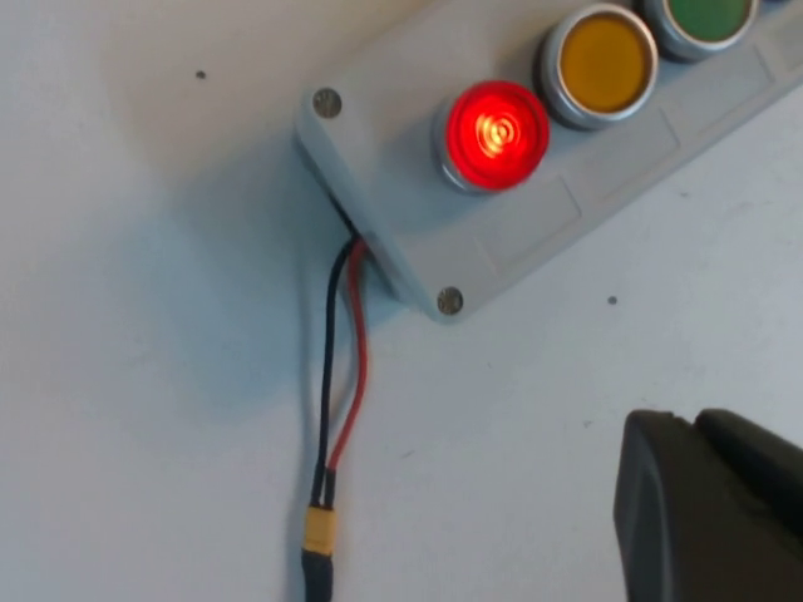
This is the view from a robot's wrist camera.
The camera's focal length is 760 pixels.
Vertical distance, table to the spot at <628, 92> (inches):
3
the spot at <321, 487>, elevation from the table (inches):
0
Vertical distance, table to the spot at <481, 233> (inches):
3
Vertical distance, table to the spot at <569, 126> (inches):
3
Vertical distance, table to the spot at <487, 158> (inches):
3
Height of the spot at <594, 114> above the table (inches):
3
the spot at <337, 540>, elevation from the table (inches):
0
